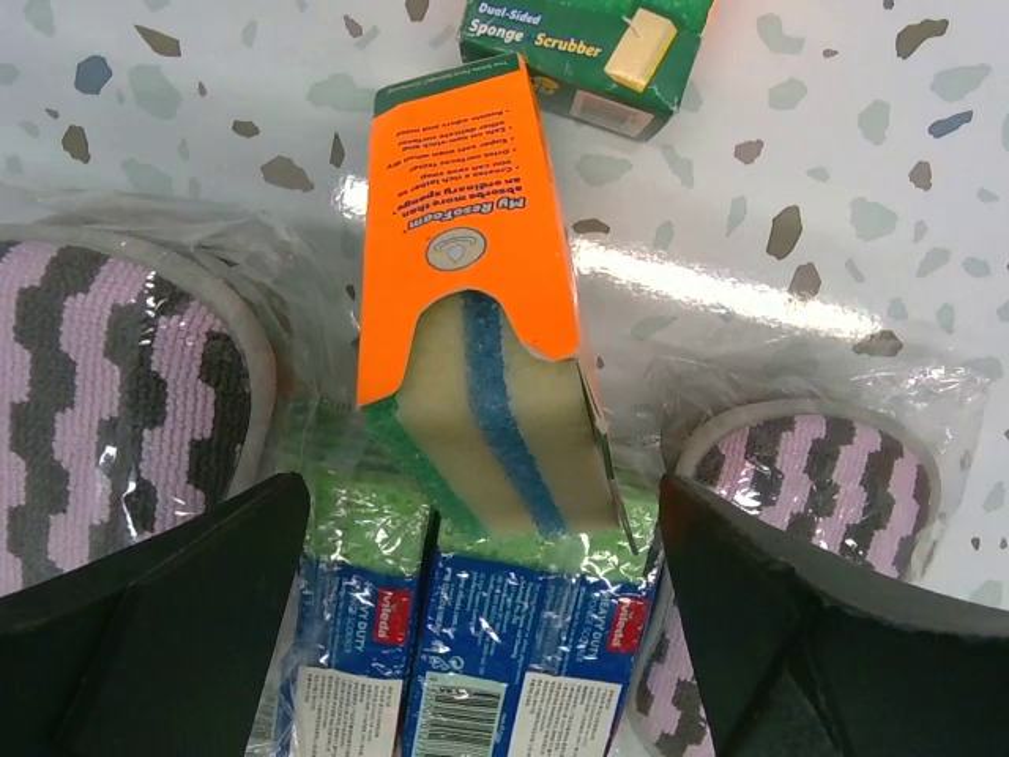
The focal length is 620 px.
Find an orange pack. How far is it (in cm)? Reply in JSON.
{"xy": [451, 237], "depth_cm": 13.4}
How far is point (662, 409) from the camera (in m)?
0.253
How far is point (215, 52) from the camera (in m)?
0.229
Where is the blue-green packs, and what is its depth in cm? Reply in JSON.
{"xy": [473, 647], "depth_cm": 21.0}
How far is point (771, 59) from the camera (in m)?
0.224
